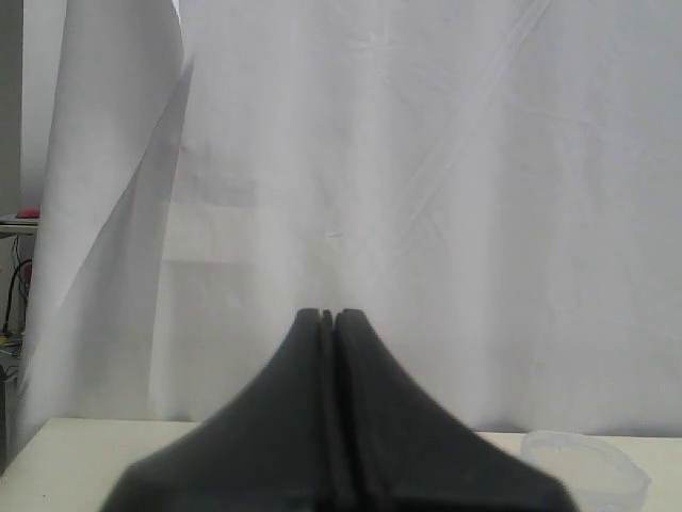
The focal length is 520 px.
Q1. Need to know the nearer one: pixel <534, 417> or pixel <183, 36>.
A1. pixel <183, 36>

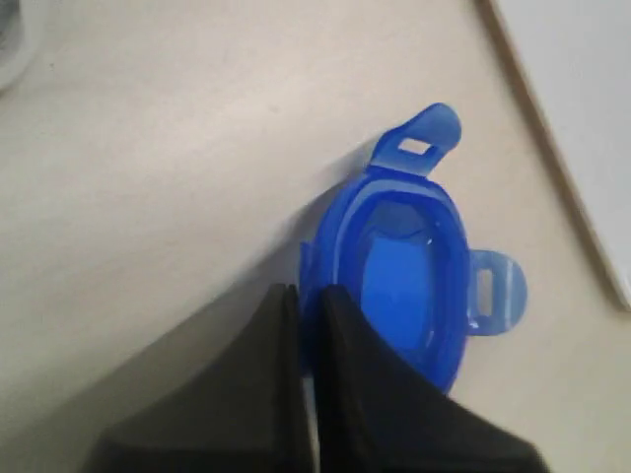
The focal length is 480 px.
Q2. Need to know the nearer one: pixel <23, 406> or pixel <207, 22>.
A2. pixel <23, 406>

